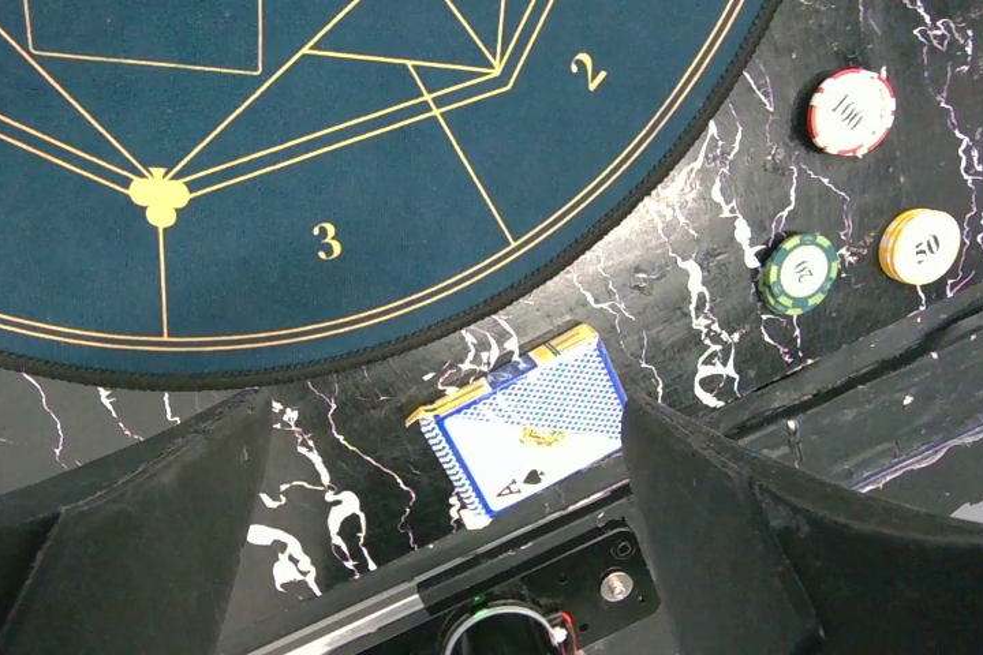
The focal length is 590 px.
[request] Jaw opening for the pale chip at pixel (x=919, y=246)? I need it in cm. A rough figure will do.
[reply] 4 cm
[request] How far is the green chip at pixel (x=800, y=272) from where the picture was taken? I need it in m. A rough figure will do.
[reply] 0.31 m
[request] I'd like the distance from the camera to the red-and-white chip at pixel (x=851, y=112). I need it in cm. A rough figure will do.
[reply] 29 cm
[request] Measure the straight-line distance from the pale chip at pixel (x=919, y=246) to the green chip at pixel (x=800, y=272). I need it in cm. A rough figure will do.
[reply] 7 cm
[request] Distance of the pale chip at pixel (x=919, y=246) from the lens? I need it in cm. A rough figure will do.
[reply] 32 cm
